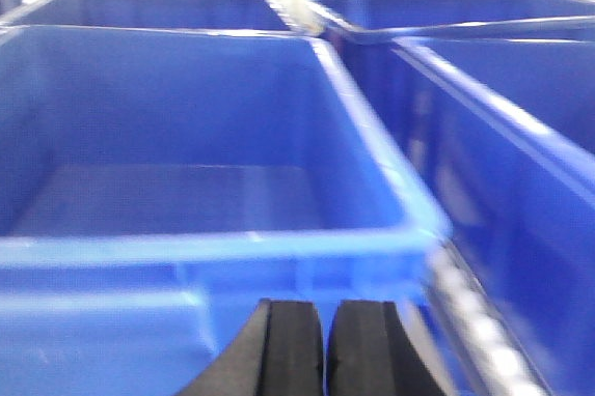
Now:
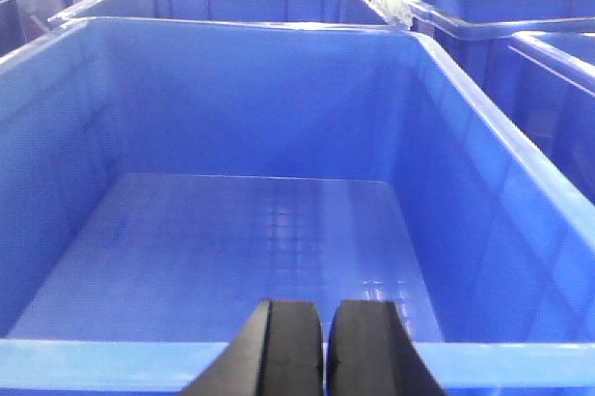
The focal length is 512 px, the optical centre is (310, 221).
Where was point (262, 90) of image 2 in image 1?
[184, 89]
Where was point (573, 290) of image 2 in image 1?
[389, 217]
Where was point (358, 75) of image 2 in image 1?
[267, 74]
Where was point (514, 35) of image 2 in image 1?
[394, 40]
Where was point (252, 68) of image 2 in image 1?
[174, 70]
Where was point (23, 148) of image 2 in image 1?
out of view
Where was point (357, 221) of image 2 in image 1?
[272, 199]
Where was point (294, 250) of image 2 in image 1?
[216, 224]
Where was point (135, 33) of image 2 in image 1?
[66, 40]
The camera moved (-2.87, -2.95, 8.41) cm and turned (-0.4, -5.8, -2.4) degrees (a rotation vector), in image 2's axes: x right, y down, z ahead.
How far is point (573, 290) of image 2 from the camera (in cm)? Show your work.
In image 1: (389, 217)
Lens distortion: small
With the camera's turn undone = (389, 217) rotated by (0.4, 5.8, 2.4) degrees = (443, 218)
Parallax in x = 443 - 573 = -130 px
Pixels from centre = 443 - 310 = 133 px
Depth = (focal length * move right - pixels from centre * move ahead) / parallax = (512 * (-2.87) - 133 * 8.41) / (-130) = (-1469.44 - 1118.53) / (-130) = -2587.97 / (-130) = 19.9 cm
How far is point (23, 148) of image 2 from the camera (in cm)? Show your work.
In image 1: out of view, so can't triangulate
Depth by eye ~ 36.1 cm
